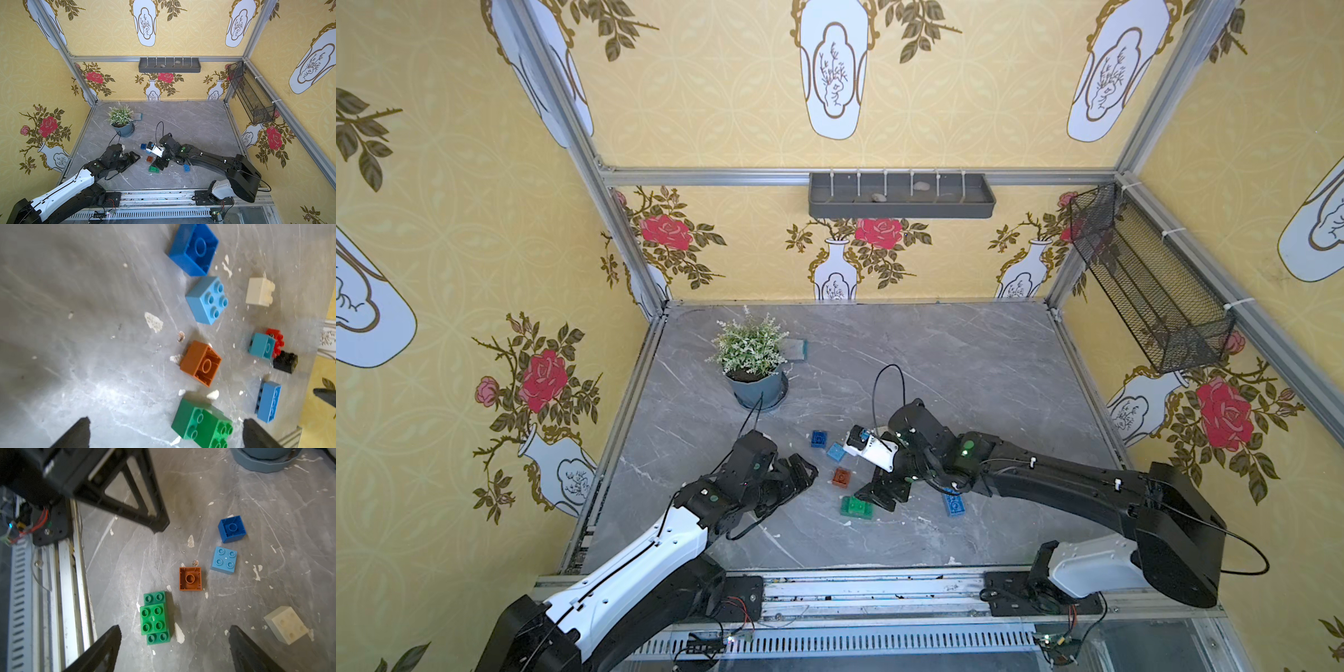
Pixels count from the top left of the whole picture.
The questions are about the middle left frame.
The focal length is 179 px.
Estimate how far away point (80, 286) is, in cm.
11.3
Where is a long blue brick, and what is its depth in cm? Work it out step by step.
Pixel: (268, 405)
Edges: (257, 399), (277, 404)
Size in pixels = √((277 − 257)² + (404 − 399)²) = 21 px
True size ≈ 3.6 cm
Depth = focal length × true size ÷ size in pixels = 179 × 3.6 ÷ 21 = 30.7 cm
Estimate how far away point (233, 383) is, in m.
0.258
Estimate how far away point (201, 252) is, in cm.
14.6
